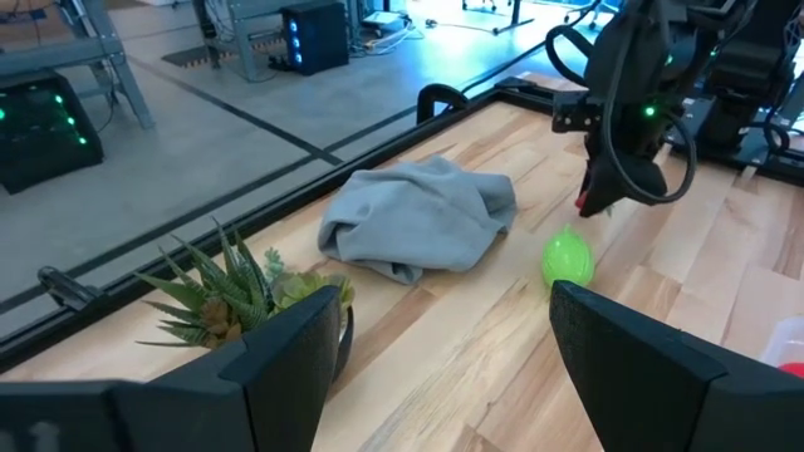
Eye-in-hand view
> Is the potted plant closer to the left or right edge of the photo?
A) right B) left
B
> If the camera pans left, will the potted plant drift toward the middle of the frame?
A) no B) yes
B
